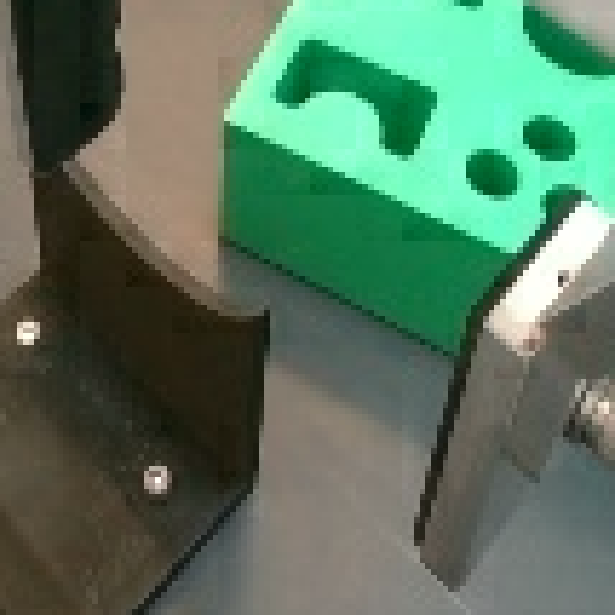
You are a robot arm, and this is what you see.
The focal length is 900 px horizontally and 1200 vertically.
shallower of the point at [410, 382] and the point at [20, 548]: point at [20, 548]
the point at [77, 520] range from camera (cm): 31.6
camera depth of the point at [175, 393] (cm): 33.5
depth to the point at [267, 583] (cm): 31.9
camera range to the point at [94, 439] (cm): 33.5
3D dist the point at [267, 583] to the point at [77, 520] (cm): 7.1
